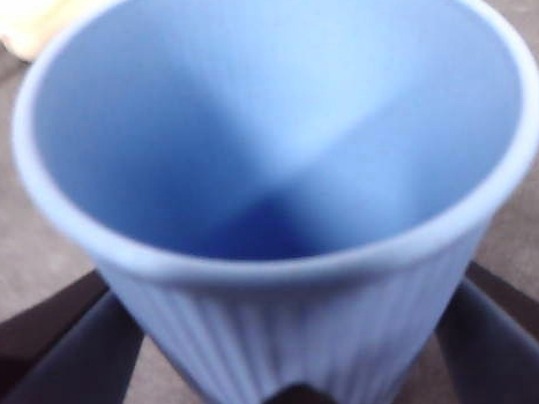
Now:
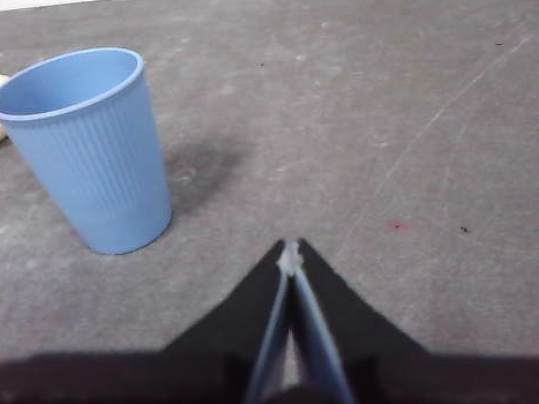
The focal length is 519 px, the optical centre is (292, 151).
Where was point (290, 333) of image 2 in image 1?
on the gripper
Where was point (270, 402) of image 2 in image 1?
on the gripper
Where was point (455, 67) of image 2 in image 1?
out of view
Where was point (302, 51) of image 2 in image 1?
out of view
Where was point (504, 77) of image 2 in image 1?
out of view
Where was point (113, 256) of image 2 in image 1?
out of view
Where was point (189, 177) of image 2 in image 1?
hidden
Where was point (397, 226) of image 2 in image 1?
out of view
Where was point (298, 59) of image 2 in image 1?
out of view
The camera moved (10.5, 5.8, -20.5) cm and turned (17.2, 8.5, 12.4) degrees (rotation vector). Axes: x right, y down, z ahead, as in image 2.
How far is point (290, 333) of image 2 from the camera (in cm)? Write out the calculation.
Match in image 1: it moves with the camera, so can't triangulate
Estimated depth ≈ 12.6 cm
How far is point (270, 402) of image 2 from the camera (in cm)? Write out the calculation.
Match in image 1: it moves with the camera, so can't triangulate
Estimated depth ≈ 8.9 cm
